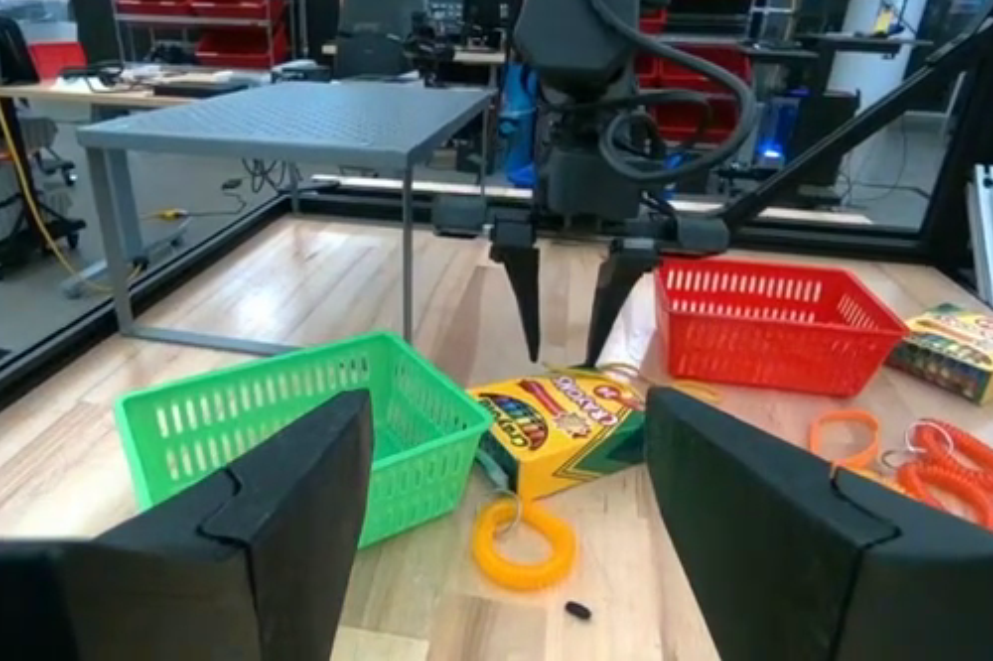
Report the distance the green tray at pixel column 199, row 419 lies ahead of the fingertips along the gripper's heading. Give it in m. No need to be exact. Approximately 0.20m.
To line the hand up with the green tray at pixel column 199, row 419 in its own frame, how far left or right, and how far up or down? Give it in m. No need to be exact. Left: 0.14m and down: 0.11m.
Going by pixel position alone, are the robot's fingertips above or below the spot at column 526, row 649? Above.
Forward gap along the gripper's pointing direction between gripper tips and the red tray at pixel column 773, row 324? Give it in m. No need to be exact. Approximately 0.28m.
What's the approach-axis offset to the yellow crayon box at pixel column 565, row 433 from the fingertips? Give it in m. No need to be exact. Approximately 0.21m.
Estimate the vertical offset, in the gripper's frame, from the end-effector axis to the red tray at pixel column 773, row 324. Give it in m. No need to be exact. Down: 0.09m.
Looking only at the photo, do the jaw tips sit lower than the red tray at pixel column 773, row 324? Yes.
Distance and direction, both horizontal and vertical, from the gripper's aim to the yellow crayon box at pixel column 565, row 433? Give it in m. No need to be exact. Right: 0.05m and down: 0.13m.
